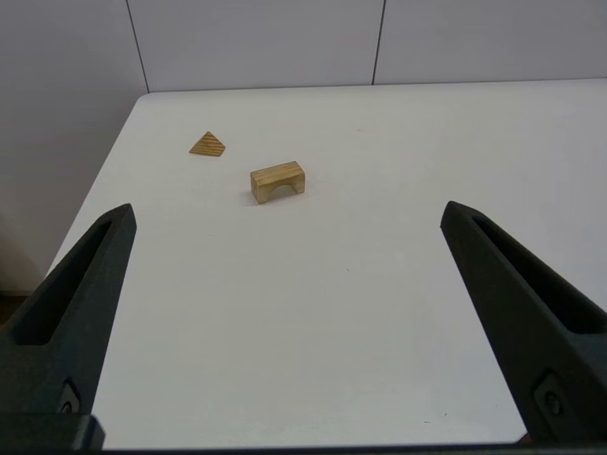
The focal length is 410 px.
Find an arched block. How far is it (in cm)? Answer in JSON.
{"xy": [278, 182], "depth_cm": 48.0}
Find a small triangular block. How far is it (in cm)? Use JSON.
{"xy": [207, 145], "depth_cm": 58.7}
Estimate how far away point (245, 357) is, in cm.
34.7
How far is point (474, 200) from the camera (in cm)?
48.4
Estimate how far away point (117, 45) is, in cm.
67.6
